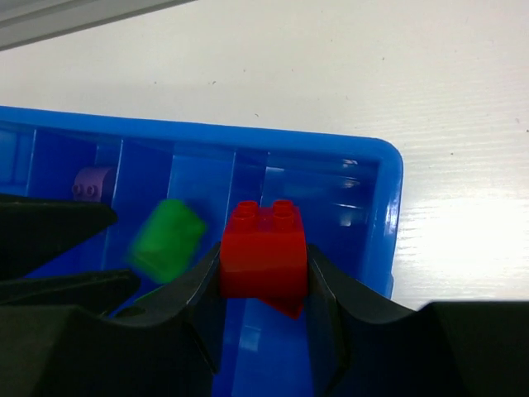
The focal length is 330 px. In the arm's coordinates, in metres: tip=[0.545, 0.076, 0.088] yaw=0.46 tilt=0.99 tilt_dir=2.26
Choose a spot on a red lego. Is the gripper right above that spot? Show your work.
Red lego: at (263, 247)
Where the gripper would land: (264, 249)
Gap right in the picture ≈ 0.009 m
Gap up in the picture ≈ 0.001 m
Picture right, in the arm's axes = (cos(yaw), sin(yaw)) = (cos(0.46), sin(0.46)) = (0.896, 0.444)
Picture up, in the arm's axes = (-sin(yaw), cos(yaw)) = (-0.444, 0.896)
Move = gap right · picture right + gap up · picture up = 0.009 · (0.896, 0.444) + 0.001 · (-0.444, 0.896) = (0.008, 0.005) m
Goal = tip + move = (0.545, 0.076) + (0.008, 0.005) = (0.553, 0.081) m
Distance to move = √(0.008² + 0.005²) = 0.009 m
Lined up (within 0.02 m)? 0.009 < 0.02, so yes
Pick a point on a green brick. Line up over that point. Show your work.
Green brick: at (164, 247)
Where the gripper would land: (264, 249)
Gap right in the picture ≈ -0.084 m
Gap up in the picture ≈ -0.002 m
Picture right, in the arm's axes = (cos(yaw), sin(yaw)) = (cos(0.46), sin(0.46)) = (0.896, 0.444)
Picture up, in the arm's axes = (-sin(yaw), cos(yaw)) = (-0.444, 0.896)
Move = gap right · picture right + gap up · picture up = -0.084 · (0.896, 0.444) + (-0.002) · (-0.444, 0.896) = (-0.074, -0.039) m
Goal = tip + move = (0.545, 0.076) + (-0.074, -0.039) = (0.471, 0.037) m
Distance to move = √((-0.074)² + (-0.039)²) = 0.084 m
Already lined up (within 0.02 m)? 0.084 ≥ 0.02, so no
